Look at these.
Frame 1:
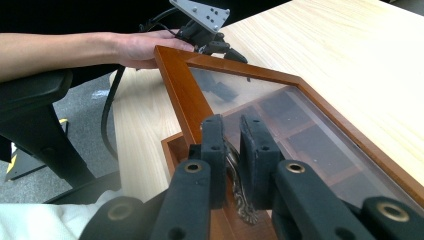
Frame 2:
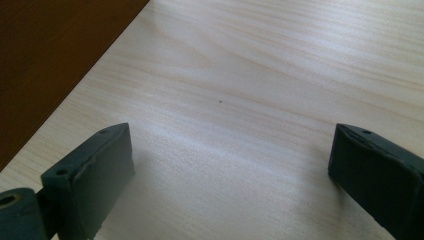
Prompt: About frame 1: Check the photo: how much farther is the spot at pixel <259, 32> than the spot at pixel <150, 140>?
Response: approximately 13.1 cm

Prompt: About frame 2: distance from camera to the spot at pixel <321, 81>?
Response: approximately 12.3 cm

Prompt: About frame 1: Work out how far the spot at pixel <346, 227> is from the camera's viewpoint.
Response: approximately 4.9 cm

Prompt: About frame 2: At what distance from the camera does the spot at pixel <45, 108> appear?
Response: approximately 10.7 cm

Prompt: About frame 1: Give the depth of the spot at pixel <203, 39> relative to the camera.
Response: approximately 32.3 cm

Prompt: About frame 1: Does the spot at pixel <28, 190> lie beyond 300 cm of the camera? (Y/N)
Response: N

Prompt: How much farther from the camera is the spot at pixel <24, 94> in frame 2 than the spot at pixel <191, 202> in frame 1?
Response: 3.7 cm

